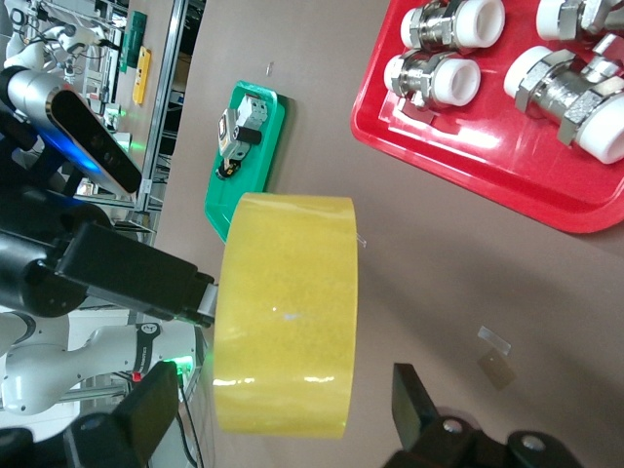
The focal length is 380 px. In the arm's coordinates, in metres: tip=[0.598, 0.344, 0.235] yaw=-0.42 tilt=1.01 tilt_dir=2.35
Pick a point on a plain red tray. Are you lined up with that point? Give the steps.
Plain red tray: at (499, 153)
Spot straight below the gripper: (289, 372)
Offset right in the picture ~ -0.021 m, ignoring height (the point only appears right of the landing spot because of the viewpoint)
Offset up in the picture ~ 0.164 m
Picture right, in the arm's axes = (cos(yaw), sin(yaw)) = (cos(-0.42), sin(-0.42)) = (0.913, -0.408)
Picture up, in the arm's axes = (-sin(yaw), cos(yaw)) = (0.408, 0.913)
Move = offset right * picture right + offset up * picture up = -0.021 * (0.913, -0.408) + 0.164 * (0.408, 0.913) = (0.048, 0.158) m
New position = tip + move = (0.598, 0.344) + (0.048, 0.158) = (0.646, 0.502) m
Distance to move = sqrt(0.048**2 + 0.158**2) = 0.165 m
Lined up (within 0.02 m)? 0.165 >= 0.02, so no
